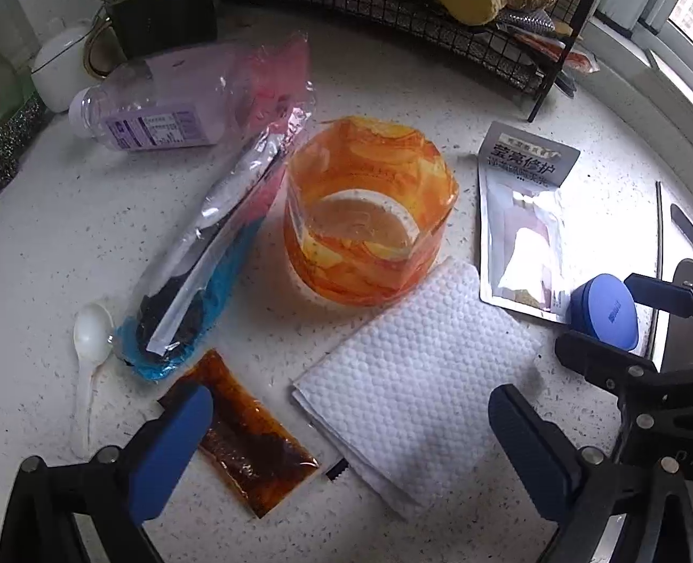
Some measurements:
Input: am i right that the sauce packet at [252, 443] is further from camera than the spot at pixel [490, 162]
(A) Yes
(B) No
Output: B
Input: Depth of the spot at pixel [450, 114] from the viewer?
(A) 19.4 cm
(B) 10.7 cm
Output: A
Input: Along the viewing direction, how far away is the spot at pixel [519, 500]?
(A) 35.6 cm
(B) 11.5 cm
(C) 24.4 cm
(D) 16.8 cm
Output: B
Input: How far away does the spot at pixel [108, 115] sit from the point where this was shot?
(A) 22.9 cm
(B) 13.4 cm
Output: B
